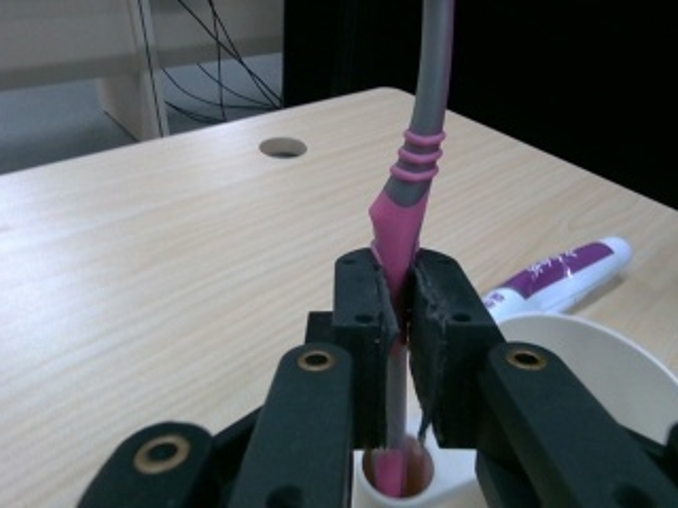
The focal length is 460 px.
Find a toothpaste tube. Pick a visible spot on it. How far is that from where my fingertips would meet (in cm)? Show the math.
Where the fingertips would meet: pixel (395, 284), depth ≈ 11.4 cm
Toothpaste tube: pixel (560, 280), depth ≈ 31.4 cm
Forward = object depth - fingertip depth = 31.4 - 11.4 = 20.0 cm
Right of the fingertips ≈ 13.0 cm
Down from the fingertips ≈ 1.0 cm
Distance = sqrt(forward^2 + right^2 + down^2) = sqrt(20.0^2 + 13.0^2 + 1.0^2) = 23.9 cm
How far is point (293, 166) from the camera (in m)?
0.455
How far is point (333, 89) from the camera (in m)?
1.272
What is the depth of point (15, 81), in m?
1.308
